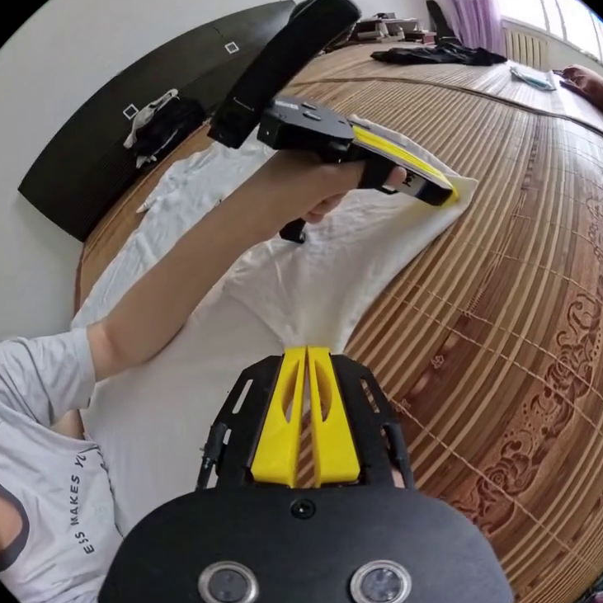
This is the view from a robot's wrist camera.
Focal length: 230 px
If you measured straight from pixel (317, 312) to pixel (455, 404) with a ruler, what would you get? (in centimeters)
approx 16.3 cm
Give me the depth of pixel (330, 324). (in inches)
I'd estimate 9.5 in.
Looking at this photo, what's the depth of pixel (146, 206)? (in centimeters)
Around 64.6 cm.
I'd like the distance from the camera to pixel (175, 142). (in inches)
It's roughly 36.6 in from the lens.
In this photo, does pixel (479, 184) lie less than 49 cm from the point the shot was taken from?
Yes.
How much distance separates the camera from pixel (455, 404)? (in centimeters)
Maybe 15.7 cm.
